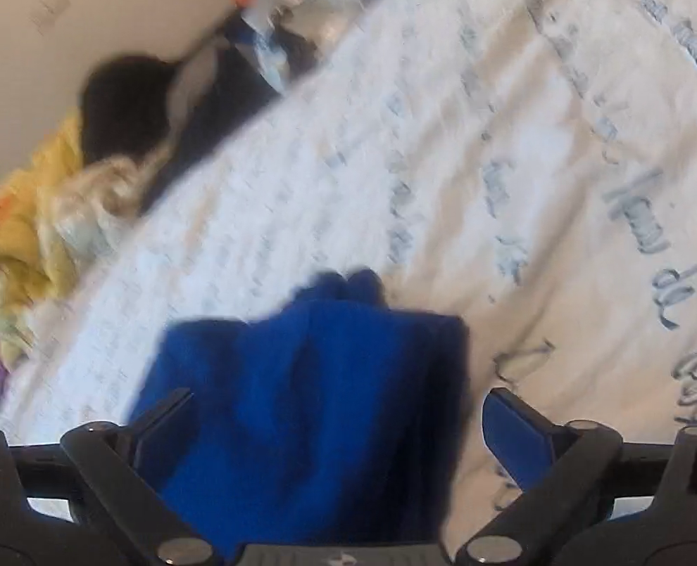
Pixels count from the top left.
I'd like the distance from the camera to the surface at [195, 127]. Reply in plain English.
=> The depth is 0.77 m.
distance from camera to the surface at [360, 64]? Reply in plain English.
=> Roughly 0.50 m.
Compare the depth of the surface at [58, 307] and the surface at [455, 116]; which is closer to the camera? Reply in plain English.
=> Should be the surface at [455, 116].
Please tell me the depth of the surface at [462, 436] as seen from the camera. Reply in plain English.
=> Its depth is about 0.18 m.
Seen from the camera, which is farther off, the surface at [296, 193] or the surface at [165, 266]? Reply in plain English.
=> The surface at [165, 266] is further away.
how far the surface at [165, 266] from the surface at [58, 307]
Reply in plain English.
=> Roughly 0.41 m in a straight line.
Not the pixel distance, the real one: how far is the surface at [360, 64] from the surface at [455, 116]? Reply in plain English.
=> Best guess: 0.23 m.
